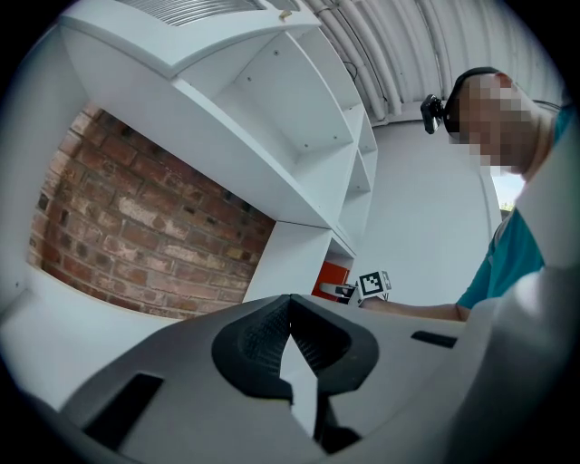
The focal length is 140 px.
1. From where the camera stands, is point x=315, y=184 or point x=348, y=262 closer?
Point x=315, y=184
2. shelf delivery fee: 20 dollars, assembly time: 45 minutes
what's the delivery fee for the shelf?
the shelf delivery fee is 20 dollars.
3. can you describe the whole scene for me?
a gripper with black fingers points toward a white shelving unit that's mostly empty, with a red brick surface showing through on the left. on the right, a person in a short-sleeved top with a camera strapped to their head is reaching forward, near a white block with a black and white square marker. pipes run along a pale ceiling above.
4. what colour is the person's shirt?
teal
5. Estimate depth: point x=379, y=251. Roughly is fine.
Approximately 31 inches
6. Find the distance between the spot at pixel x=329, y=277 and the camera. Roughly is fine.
Approximately 16 inches
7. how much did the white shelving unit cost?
can't tell from the photo
